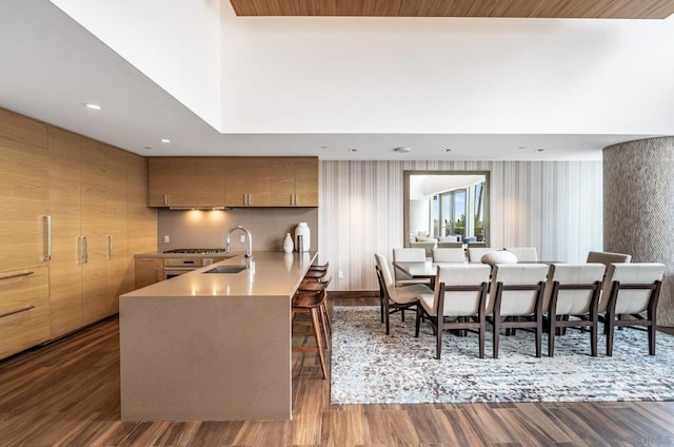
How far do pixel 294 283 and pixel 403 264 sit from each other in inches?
77.7

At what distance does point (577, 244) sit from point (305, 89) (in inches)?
211

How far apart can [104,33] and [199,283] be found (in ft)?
5.52

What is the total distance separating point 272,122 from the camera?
356 centimetres

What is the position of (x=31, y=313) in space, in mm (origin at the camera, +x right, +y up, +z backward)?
(-2902, -854, -3094)

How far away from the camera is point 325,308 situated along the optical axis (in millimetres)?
3676

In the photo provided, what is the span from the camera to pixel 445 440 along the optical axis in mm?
1929

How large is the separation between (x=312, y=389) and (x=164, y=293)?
130 centimetres

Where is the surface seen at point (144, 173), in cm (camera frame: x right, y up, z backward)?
(-291, 76, -494)

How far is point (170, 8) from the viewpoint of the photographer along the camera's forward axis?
252 centimetres

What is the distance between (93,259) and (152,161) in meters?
1.75

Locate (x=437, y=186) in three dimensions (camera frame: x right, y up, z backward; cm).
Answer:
(177, 66, -574)

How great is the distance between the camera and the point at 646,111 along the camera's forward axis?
3639mm

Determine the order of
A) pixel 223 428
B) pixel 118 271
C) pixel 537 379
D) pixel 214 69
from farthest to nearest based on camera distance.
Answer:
pixel 118 271 → pixel 214 69 → pixel 537 379 → pixel 223 428

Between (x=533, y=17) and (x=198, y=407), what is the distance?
456 cm

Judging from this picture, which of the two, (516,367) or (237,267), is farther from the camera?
(237,267)

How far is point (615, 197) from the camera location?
4.26 metres

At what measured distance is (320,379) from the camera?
267 cm

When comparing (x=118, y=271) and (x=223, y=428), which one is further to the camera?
(x=118, y=271)

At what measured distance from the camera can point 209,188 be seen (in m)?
4.94

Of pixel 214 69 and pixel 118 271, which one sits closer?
pixel 214 69

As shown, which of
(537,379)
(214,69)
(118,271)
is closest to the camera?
(537,379)

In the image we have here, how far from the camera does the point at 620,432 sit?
1.99m
